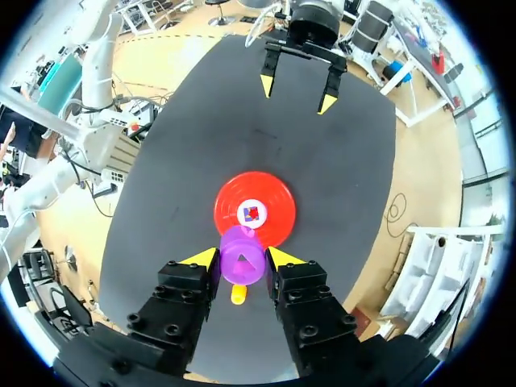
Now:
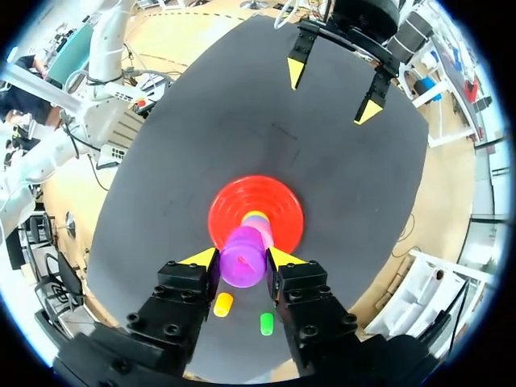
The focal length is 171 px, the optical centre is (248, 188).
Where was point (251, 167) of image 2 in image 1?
[242, 166]
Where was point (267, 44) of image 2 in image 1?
[240, 62]
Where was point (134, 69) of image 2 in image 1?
[123, 96]
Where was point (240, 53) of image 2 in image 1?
[218, 73]
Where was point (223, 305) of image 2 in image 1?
[240, 293]
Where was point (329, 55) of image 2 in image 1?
[293, 64]
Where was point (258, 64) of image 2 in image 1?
[235, 81]
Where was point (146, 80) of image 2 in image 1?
[131, 106]
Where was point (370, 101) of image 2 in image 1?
[326, 95]
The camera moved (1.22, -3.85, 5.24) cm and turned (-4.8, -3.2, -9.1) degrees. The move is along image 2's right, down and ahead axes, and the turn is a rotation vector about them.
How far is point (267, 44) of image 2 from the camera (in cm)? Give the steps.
Same point in image 1: (240, 62)
Lens distortion: too large to triangulate
Depth by eye ≈ 31.3 cm
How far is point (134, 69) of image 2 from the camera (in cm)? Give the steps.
Same point in image 1: (123, 96)
Lens distortion: too large to triangulate
Depth by eye ≈ 39.1 cm
